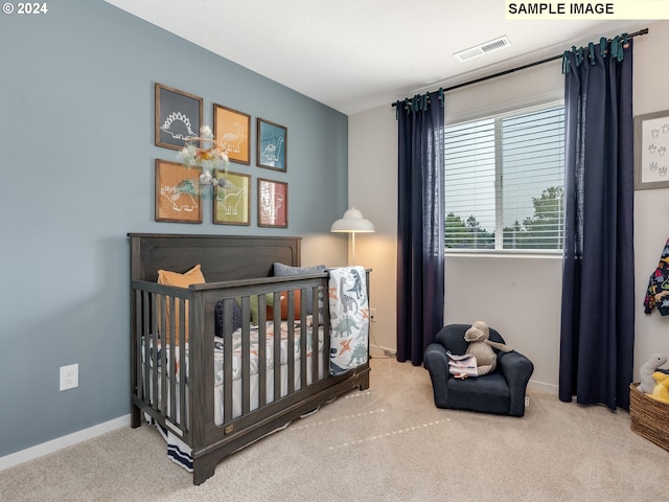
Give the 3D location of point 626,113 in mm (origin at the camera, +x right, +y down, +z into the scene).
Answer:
(1777, -836, 2184)

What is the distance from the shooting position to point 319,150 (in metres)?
3.35

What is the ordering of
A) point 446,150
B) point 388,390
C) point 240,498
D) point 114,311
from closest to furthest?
point 240,498
point 114,311
point 388,390
point 446,150

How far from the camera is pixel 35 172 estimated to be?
1.74 m

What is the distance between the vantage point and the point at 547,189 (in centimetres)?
260

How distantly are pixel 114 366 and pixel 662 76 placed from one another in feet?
11.8

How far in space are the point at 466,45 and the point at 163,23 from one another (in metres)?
1.93

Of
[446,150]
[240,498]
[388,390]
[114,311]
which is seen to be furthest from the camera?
[446,150]

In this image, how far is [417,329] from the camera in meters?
3.09

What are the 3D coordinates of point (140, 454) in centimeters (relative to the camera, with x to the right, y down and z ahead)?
(-97, 102, 179)

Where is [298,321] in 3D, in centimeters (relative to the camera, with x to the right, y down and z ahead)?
(-24, 47, 242)

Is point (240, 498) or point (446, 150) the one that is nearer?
point (240, 498)

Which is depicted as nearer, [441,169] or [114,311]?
[114,311]

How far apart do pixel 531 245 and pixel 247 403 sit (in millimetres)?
2251

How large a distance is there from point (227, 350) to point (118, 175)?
3.92 ft

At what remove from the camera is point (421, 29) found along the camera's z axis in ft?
7.30

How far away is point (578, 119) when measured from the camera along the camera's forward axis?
2.33 meters

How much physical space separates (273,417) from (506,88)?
2.80 metres

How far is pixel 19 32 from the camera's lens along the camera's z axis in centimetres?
169

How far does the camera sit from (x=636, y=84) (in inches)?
86.4

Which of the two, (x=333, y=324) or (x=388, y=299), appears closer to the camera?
(x=333, y=324)

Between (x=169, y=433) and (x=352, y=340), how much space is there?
3.69 feet

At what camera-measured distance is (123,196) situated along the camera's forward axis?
205 cm
